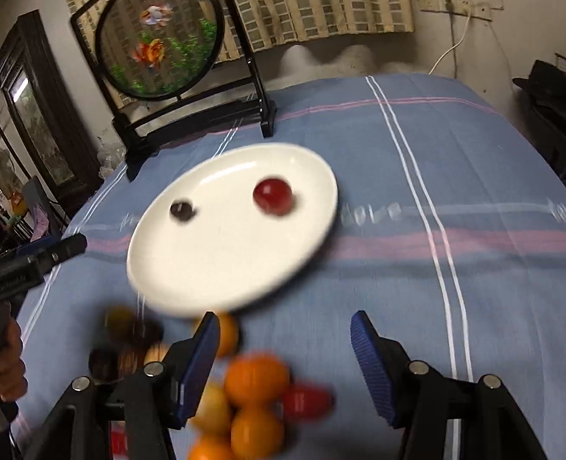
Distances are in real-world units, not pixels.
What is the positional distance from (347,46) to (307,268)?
1028 millimetres

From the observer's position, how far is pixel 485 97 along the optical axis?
2.690 ft

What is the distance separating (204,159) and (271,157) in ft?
0.600

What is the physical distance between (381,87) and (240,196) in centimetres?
38.6

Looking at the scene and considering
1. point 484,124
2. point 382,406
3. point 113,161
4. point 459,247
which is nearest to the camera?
point 382,406

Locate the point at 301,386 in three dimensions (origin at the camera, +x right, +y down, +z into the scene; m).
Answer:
(0.012, 0.100, 0.149)

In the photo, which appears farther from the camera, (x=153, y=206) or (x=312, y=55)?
(x=312, y=55)

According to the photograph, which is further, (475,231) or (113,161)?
(113,161)

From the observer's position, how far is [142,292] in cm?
23.1

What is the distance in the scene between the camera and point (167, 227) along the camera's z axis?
1.102 ft

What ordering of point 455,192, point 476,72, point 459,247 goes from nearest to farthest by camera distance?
point 459,247 → point 455,192 → point 476,72

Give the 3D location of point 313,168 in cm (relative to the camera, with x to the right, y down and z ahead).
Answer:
(3.5, -7.2, 29.9)

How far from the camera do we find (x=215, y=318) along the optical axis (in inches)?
4.26

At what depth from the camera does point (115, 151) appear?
136.5 centimetres

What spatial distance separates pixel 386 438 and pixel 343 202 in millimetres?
229

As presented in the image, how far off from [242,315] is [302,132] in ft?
1.042

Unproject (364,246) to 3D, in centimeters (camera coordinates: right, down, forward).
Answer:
(7.4, 1.4, 23.4)

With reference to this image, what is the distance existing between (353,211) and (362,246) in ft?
0.155

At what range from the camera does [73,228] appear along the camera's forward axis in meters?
0.446

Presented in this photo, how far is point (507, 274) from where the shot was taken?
161mm

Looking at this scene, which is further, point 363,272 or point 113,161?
point 113,161

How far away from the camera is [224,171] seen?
1.222 ft

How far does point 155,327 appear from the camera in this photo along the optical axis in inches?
8.80
